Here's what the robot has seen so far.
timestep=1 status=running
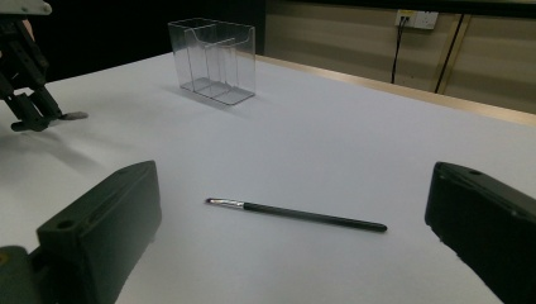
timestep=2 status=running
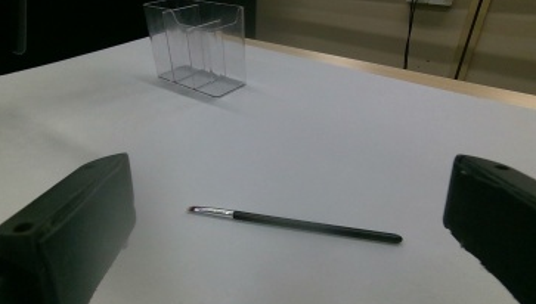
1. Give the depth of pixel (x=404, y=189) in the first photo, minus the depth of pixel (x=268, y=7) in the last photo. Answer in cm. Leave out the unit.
-143.7
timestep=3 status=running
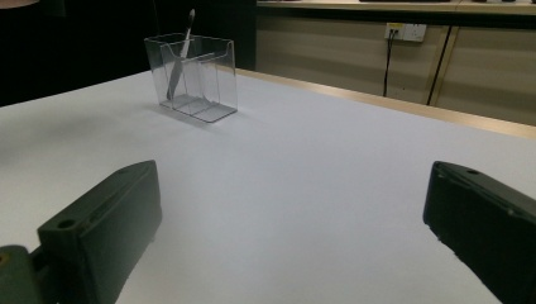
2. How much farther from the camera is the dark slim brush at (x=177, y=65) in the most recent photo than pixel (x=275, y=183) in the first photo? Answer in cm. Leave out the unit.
10.2
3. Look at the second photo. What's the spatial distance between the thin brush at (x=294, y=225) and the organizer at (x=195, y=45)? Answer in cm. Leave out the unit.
25.5
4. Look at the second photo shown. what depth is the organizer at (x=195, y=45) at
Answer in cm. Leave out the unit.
37.7
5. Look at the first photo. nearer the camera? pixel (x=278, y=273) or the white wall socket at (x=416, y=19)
pixel (x=278, y=273)
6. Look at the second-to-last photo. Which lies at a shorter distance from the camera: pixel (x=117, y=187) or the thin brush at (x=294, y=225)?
pixel (x=117, y=187)
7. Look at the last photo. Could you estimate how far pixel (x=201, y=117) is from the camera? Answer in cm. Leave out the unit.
38.5
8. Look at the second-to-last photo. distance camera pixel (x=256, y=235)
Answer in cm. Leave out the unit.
22.4
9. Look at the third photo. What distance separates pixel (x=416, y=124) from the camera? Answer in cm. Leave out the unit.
36.3
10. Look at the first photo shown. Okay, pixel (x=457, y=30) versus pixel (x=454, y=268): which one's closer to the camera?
pixel (x=454, y=268)
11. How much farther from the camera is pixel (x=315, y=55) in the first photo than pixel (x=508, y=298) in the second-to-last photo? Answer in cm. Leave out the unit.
143.7
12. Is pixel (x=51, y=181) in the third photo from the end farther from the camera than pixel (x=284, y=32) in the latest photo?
No.
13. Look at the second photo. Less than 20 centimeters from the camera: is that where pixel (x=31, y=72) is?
No.
